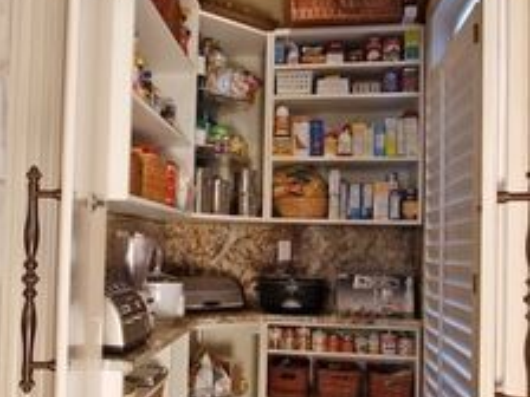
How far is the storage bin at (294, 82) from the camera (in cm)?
317.6
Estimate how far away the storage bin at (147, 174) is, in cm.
217.4
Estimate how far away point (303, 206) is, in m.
3.166
